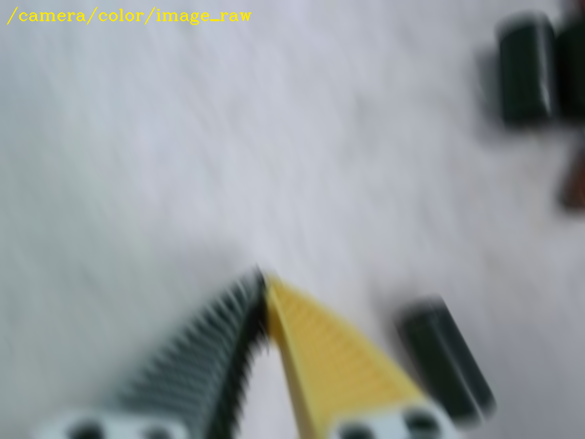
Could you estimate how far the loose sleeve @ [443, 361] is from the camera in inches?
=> The depth at the loose sleeve @ [443, 361] is 5.0 inches.
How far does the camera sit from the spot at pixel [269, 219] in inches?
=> The camera is separated from the spot at pixel [269, 219] by 5.8 inches.
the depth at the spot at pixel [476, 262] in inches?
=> The spot at pixel [476, 262] appears at a camera distance of 5.8 inches.
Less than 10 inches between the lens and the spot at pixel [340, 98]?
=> Yes.
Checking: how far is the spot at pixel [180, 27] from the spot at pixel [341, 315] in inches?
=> The estimated distance from the spot at pixel [341, 315] to the spot at pixel [180, 27] is 4.8 inches.
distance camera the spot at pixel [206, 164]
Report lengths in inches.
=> The depth of the spot at pixel [206, 164] is 5.8 inches.
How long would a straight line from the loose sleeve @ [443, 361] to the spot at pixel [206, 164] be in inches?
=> The real-world distance between the loose sleeve @ [443, 361] and the spot at pixel [206, 164] is approximately 4.0 inches.
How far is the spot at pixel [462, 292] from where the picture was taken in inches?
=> The photo places the spot at pixel [462, 292] at a depth of 5.7 inches.
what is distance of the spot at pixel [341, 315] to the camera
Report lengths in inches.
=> From the viewpoint of this photo, the spot at pixel [341, 315] is 5.6 inches away.
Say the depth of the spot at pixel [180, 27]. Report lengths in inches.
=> The spot at pixel [180, 27] is at a depth of 6.1 inches.
